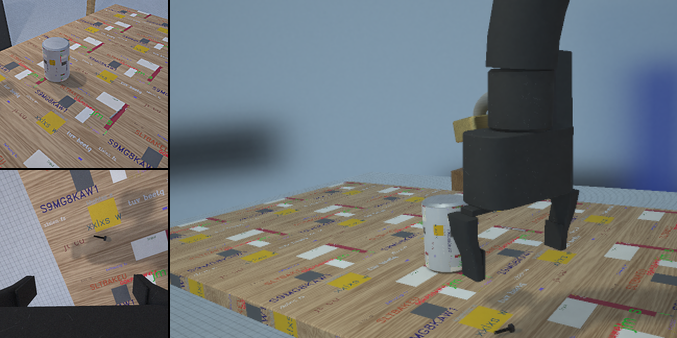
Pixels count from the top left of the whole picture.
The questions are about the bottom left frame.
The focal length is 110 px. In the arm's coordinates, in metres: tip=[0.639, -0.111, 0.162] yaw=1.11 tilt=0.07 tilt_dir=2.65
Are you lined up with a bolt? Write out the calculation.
Bolt: at (101, 237)
Spot straight below the gripper: (88, 261)
Offset right in the picture ≈ 0.026 m
Offset up in the picture ≈ 0.046 m
Picture right, in the arm's axes = (cos(yaw), sin(yaw)) = (cos(1.11), sin(1.11)) = (0.445, 0.896)
Picture up, in the arm's axes = (-sin(yaw), cos(yaw)) = (-0.896, 0.445)
Move = offset right * picture right + offset up * picture up = 0.026 * (0.445, 0.896) + 0.046 * (-0.896, 0.445) = (-0.030, 0.044) m
Goal = tip + move = (0.639, -0.111) + (-0.030, 0.044) = (0.609, -0.067) m
Distance to move = sqrt((-0.030)^2 + 0.044^2) = 0.053 m
Lined up (within 0.02 m)? 0.053 >= 0.02, so no
